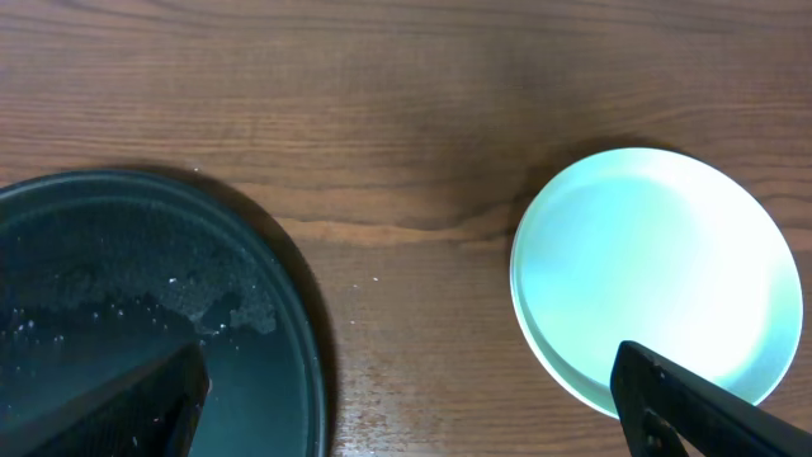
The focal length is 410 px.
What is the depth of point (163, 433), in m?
0.083
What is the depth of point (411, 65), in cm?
35.5
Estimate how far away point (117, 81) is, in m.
0.355
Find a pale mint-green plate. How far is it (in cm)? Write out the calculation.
Position in the image: (654, 274)
Endpoints: (512, 292), (796, 266)
Apparent size = sqrt((796 - 512)^2 + (292 - 266)^2) = 285 px
Actual size ≈ 19.2 cm
Distance = focal length * actual size / apparent size = 410 * 19.2 / 285 = 27.6 cm
